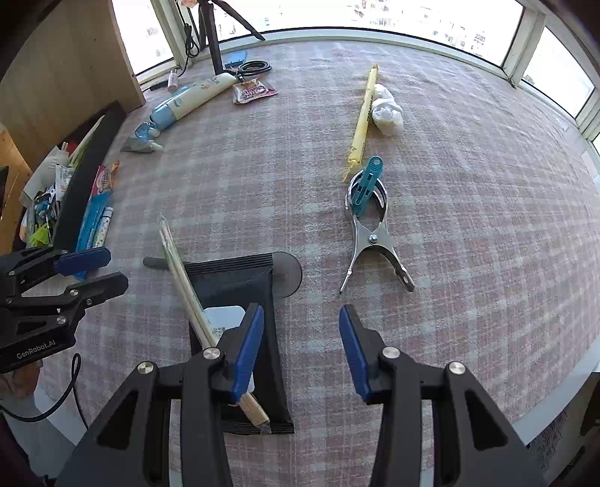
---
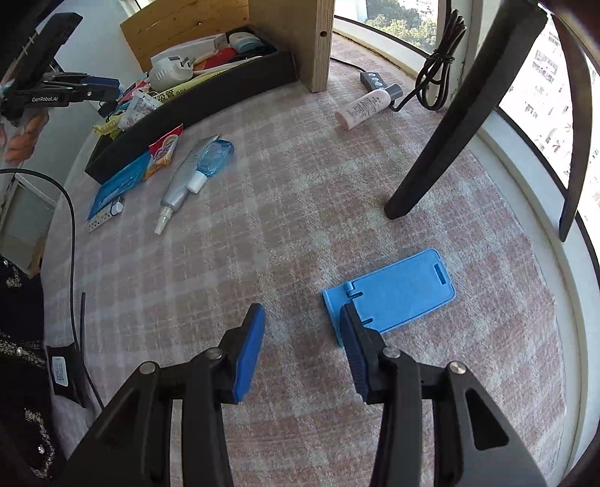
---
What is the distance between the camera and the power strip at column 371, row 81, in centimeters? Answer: 19.7
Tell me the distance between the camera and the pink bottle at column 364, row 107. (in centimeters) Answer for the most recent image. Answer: 17.0
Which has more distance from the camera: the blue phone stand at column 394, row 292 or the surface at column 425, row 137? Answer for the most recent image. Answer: surface at column 425, row 137
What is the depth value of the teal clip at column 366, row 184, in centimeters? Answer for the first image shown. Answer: 18.4
